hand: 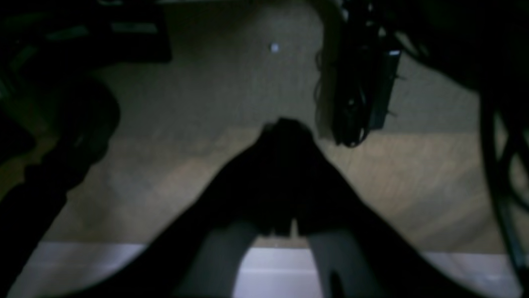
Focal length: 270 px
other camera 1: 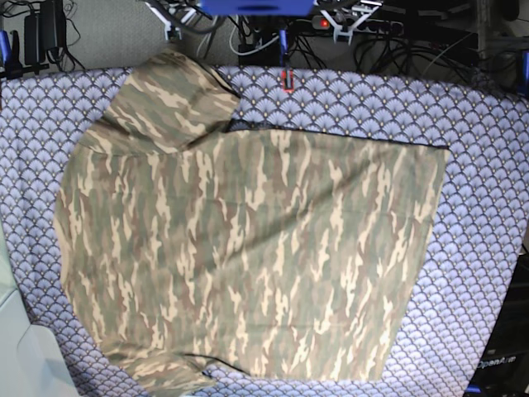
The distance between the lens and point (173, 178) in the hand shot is thirty-three inches.
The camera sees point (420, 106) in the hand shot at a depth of twenty-five inches.
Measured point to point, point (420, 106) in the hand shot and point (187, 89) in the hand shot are twenty-two inches apart.
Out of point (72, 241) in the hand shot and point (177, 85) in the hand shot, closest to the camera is point (177, 85) in the hand shot.
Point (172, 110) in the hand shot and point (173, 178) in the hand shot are nine inches apart.
